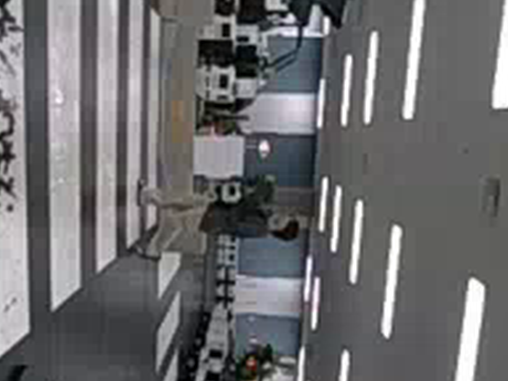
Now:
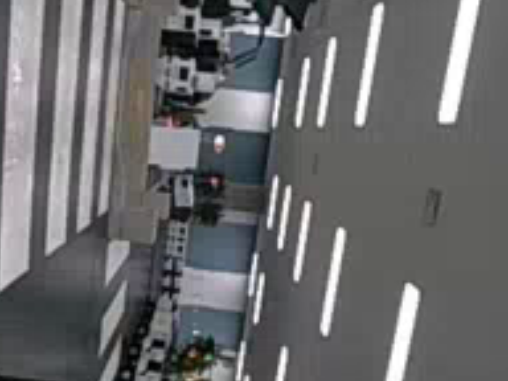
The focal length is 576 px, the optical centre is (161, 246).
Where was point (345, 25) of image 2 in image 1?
[385, 17]
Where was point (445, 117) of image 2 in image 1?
[500, 102]
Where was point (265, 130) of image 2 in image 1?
[311, 132]
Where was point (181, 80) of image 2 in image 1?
[221, 88]
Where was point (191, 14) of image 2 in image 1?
[227, 22]
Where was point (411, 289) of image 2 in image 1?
[475, 285]
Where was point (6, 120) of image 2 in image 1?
[50, 141]
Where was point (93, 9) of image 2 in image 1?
[129, 26]
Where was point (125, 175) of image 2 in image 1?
[172, 187]
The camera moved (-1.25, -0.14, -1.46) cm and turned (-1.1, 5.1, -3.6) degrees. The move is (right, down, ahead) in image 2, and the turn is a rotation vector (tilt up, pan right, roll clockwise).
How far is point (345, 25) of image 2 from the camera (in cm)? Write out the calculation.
Same point in image 1: (385, 17)
Lens distortion: small
Without the rotation = (385, 17) rotated by (1.1, -5.1, 3.6) degrees = (343, 24)
Parallax in x = 343 - 345 = -2 px, too small to triangulate
Depth by eye ≈ 762.2 cm
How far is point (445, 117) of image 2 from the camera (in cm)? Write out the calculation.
Same point in image 1: (500, 102)
Lens distortion: small
Without the rotation = (500, 102) rotated by (1.1, -5.1, 3.6) degrees = (444, 116)
Parallax in x = 444 - 445 = -1 px, too small to triangulate
Depth by eye ≈ 392.2 cm
